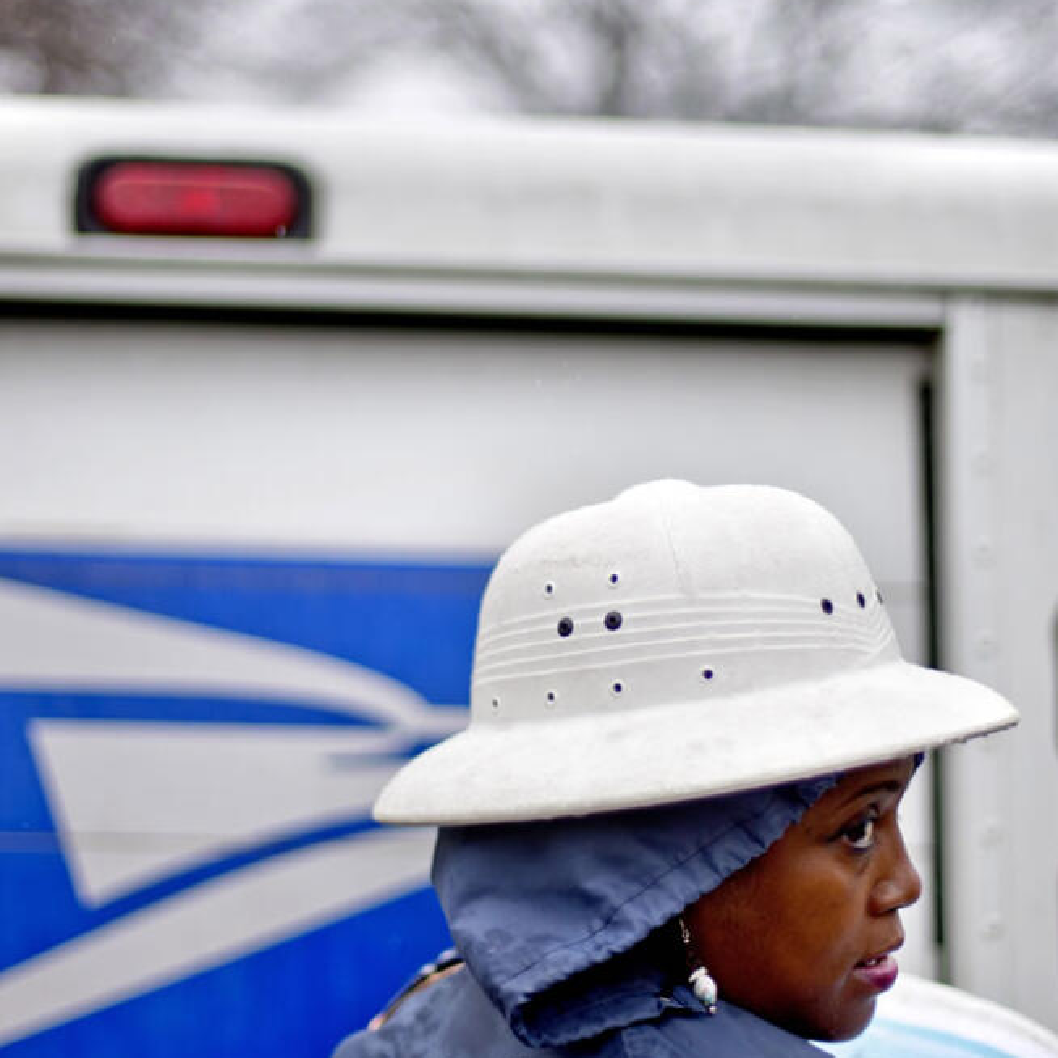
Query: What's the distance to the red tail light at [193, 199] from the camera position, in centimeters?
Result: roughly 139.8 cm
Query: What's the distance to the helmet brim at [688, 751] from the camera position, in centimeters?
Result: roughly 88.9 cm
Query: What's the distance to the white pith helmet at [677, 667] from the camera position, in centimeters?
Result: roughly 92.5 cm
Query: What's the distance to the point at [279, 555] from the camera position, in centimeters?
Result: roughly 138.4 cm
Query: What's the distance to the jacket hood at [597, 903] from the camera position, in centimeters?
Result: roughly 88.0 cm
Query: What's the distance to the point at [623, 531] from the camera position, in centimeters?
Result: roughly 94.0 cm
